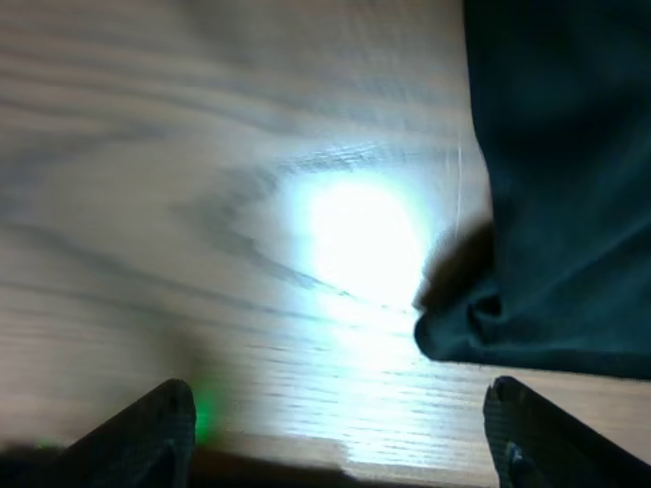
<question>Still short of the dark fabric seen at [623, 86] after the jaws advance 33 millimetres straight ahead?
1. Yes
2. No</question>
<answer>1</answer>
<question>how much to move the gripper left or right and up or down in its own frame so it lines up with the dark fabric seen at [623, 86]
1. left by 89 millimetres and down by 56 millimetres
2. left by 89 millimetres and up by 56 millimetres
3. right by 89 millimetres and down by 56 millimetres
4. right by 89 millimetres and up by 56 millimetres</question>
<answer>4</answer>
